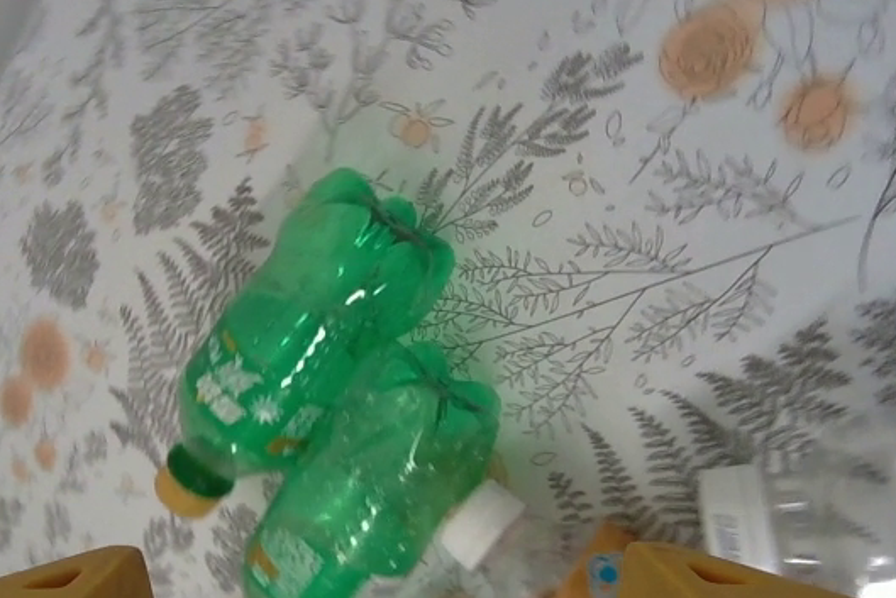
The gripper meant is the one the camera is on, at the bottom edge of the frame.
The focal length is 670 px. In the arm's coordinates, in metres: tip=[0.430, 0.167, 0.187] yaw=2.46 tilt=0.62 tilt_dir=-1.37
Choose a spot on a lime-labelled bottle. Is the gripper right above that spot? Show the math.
Lime-labelled bottle: at (351, 276)
Spot straight below the gripper: (609, 401)
Gap right in the image ≈ -0.074 m
Gap up in the image ≈ 0.045 m
Image right, in the arm's axes = (cos(yaw), sin(yaw)) = (cos(2.46), sin(2.46)) = (-0.777, 0.630)
Image up, in the arm's axes = (-sin(yaw), cos(yaw)) = (-0.630, -0.777)
Move = gap right · image right + gap up · image up = -0.074 · (-0.777, 0.630) + 0.045 · (-0.630, -0.777) = (0.029, -0.082) m
Target = tip + move = (0.430, 0.167) + (0.029, -0.082) = (0.459, 0.085) m
Length of the move = √(0.029² + (-0.082)²) = 0.087 m
Lined up (within 0.02 m)? 0.087 ≥ 0.02, so no
